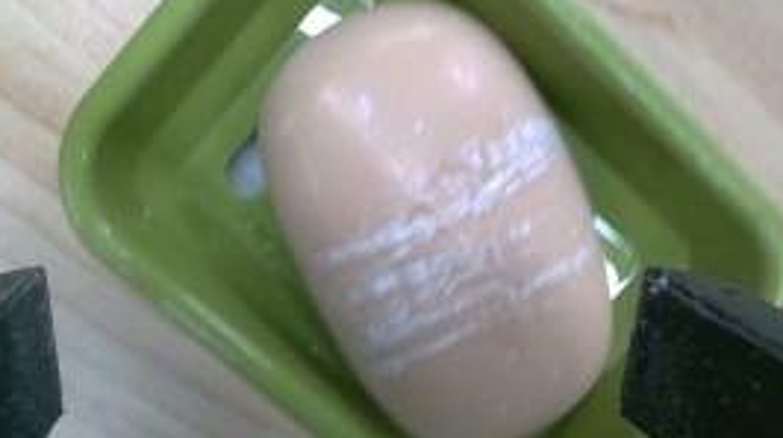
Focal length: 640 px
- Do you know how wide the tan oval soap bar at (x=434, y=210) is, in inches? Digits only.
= 2.1
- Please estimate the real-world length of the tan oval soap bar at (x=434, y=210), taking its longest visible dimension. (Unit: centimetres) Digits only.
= 8.5
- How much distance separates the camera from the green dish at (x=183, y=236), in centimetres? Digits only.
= 13.4
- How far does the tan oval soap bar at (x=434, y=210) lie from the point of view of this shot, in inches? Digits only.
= 4.3
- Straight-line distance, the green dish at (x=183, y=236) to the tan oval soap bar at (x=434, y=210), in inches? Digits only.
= 2.1
